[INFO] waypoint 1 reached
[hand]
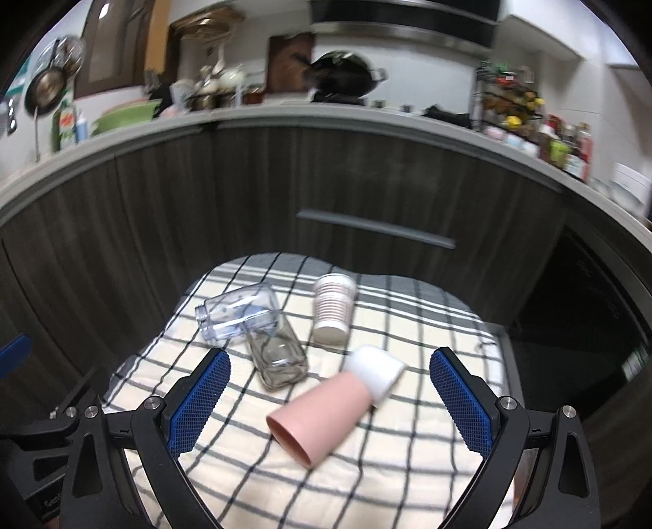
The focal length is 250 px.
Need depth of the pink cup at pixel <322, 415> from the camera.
About 22.5 cm
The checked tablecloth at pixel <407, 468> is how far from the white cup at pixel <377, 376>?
About 12.8 cm
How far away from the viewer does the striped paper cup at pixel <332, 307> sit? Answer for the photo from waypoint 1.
About 36.6 cm
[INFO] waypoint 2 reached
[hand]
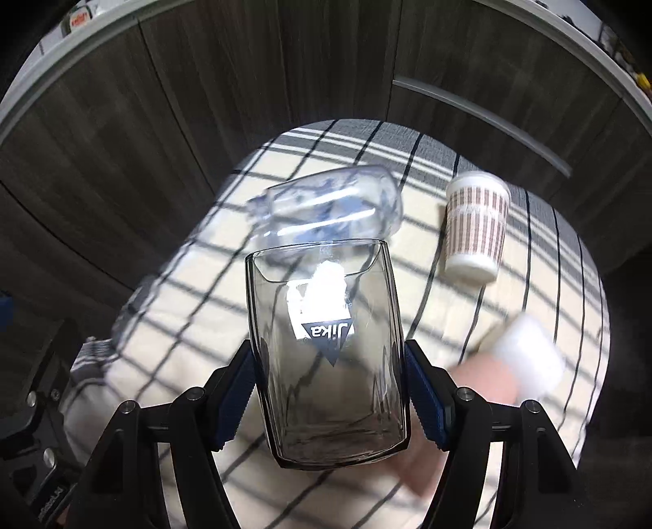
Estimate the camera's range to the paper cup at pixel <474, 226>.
About 19.0 cm
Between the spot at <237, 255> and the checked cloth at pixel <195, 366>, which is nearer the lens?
The checked cloth at pixel <195, 366>
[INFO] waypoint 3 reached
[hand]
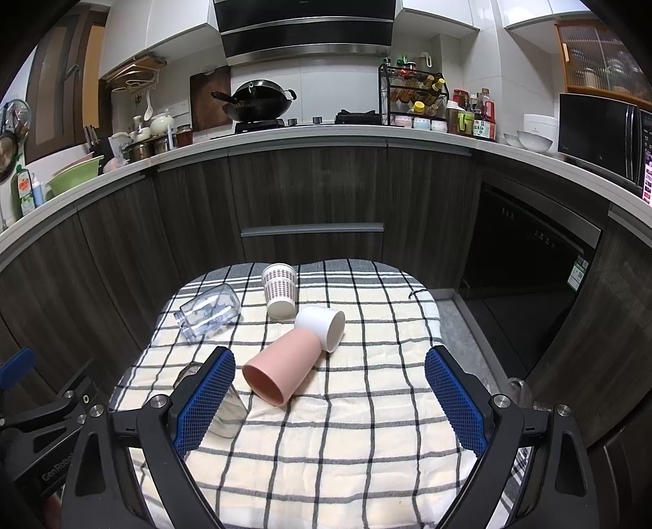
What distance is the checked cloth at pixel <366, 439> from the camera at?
About 26.7 cm
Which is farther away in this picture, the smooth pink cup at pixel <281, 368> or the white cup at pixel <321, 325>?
The white cup
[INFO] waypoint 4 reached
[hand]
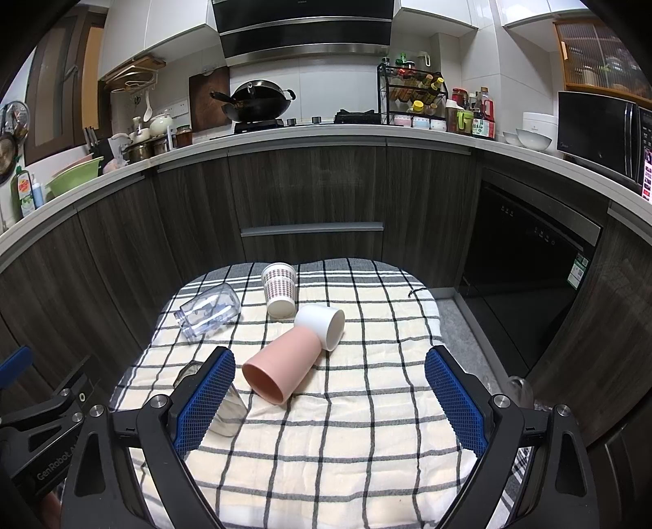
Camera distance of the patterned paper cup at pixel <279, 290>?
About 45.1 cm
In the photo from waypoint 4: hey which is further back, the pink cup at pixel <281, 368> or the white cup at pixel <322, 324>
The white cup
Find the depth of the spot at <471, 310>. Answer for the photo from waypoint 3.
About 101.2 cm
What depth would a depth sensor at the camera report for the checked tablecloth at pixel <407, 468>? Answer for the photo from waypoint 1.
About 22.6 cm
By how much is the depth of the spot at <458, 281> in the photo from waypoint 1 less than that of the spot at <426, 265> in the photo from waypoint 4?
18.7 cm
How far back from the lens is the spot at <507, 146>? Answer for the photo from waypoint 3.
About 57.8 cm
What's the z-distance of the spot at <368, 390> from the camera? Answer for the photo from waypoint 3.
About 33.1 cm
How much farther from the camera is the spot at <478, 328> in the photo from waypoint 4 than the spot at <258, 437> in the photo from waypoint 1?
68.9 cm
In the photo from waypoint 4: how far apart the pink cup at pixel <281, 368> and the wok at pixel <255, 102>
About 105.0 cm
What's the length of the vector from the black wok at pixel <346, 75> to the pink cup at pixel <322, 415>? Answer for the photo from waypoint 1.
About 103.0 cm
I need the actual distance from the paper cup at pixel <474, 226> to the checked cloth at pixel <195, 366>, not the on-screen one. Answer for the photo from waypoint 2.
About 27.7 cm
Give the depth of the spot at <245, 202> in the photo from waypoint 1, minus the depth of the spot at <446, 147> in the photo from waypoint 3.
15.7 cm
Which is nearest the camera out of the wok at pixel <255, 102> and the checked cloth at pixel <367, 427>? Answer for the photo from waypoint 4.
The checked cloth
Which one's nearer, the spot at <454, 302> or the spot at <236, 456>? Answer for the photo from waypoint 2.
The spot at <236, 456>
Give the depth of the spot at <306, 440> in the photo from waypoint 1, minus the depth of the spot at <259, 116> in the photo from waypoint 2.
-50.6 cm
